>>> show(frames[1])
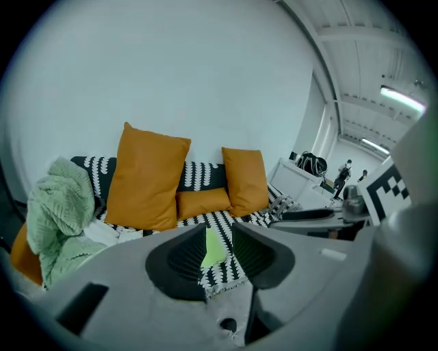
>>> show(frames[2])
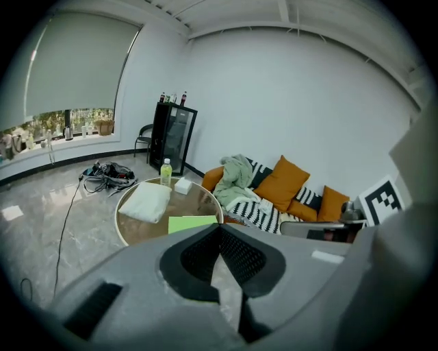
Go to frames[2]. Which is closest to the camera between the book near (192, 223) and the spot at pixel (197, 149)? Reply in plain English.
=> The book near (192, 223), I think.
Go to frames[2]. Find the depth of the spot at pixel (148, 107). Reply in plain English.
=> 60.8 in or so.
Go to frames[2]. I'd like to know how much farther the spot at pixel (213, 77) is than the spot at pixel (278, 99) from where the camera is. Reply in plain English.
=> By about 12.5 in.
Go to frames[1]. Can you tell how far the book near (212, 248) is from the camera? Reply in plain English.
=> Somewhere near 16.2 in.
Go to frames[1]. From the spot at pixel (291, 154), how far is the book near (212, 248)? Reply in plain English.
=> ~68.1 in
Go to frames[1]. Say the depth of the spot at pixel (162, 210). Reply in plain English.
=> 17.3 in or so.
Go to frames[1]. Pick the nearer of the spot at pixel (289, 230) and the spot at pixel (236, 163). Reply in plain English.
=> The spot at pixel (289, 230), by the look of it.
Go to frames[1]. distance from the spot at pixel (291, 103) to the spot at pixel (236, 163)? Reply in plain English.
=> Best guess: 40.5 in.
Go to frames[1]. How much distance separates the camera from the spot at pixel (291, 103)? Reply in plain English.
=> Around 35.8 in.
